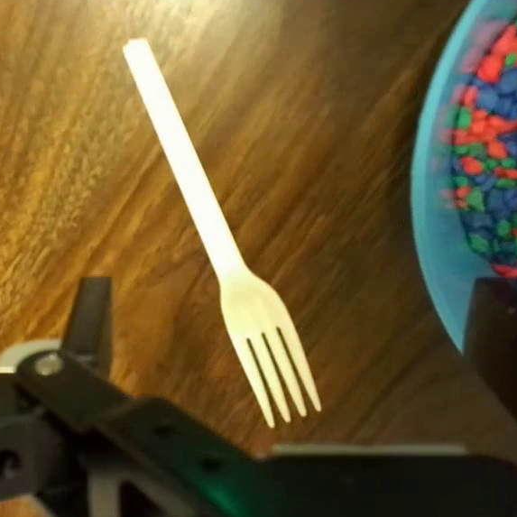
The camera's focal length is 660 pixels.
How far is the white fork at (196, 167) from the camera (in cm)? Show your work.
True size ≈ 14.4 cm
Edge pixels: (146, 42), (283, 383)
Size in the image = √((283 − 146)² + (383 − 42)²) = 367 px
Depth = focal length × true size ÷ size in the image = 660 × 14.4 ÷ 367 = 25.9 cm
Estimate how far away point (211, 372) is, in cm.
26.9
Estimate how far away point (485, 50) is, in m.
0.21
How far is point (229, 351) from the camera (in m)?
0.27
